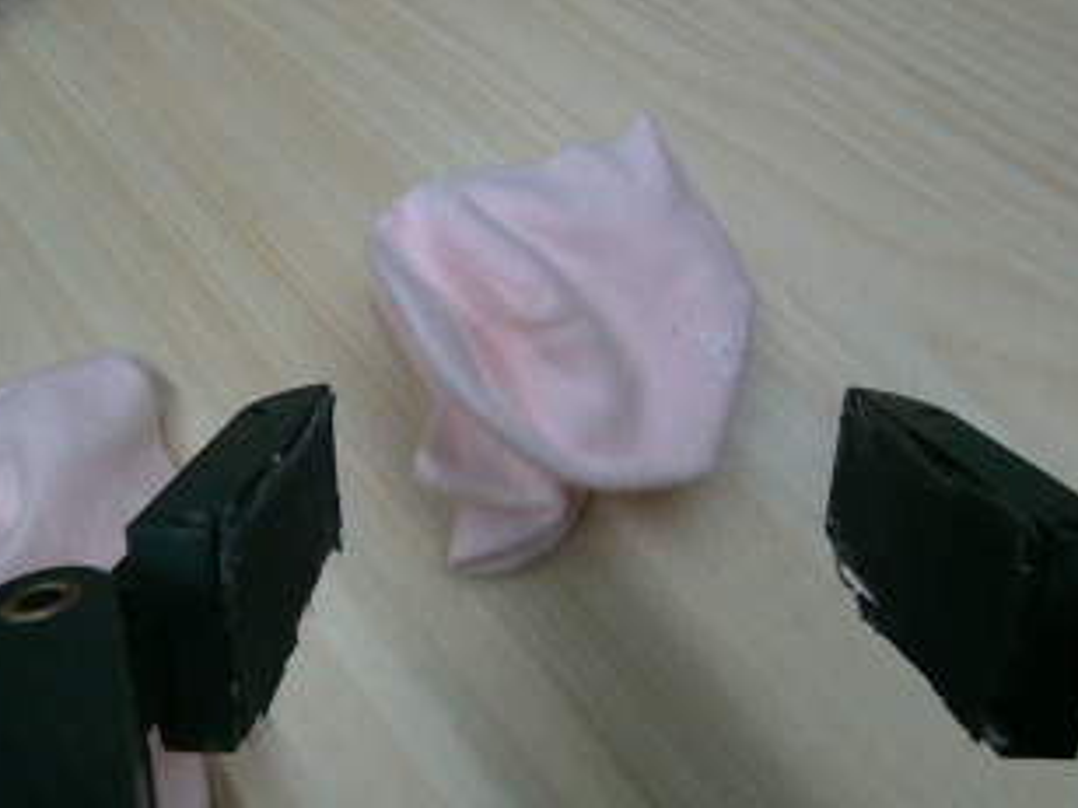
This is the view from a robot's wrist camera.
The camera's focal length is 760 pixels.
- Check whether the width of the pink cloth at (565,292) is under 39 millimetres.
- No
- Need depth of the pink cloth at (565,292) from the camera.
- 137 millimetres
